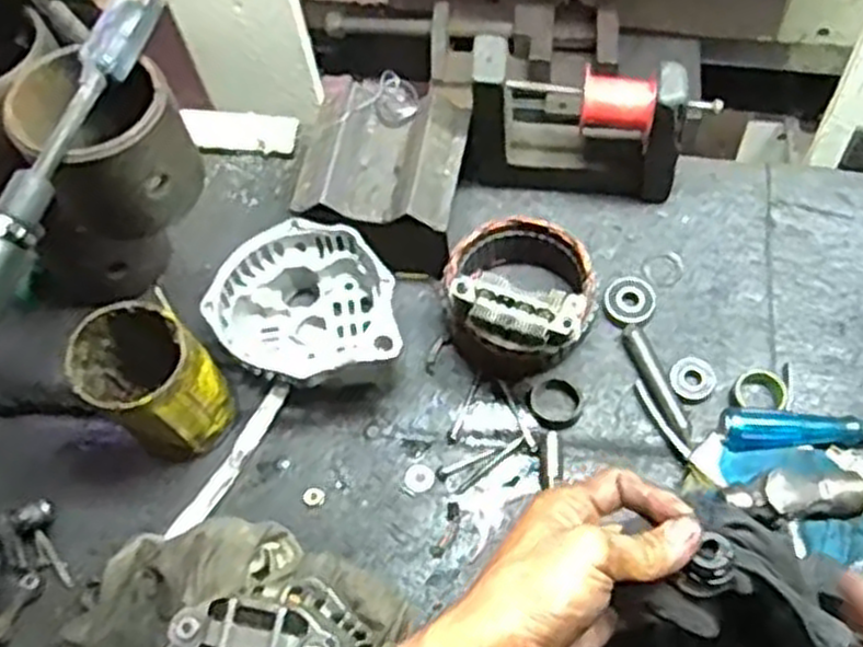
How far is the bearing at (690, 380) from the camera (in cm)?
66.4
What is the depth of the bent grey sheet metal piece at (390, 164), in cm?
65.9
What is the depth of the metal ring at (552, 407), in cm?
65.0
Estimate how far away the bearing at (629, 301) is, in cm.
69.2
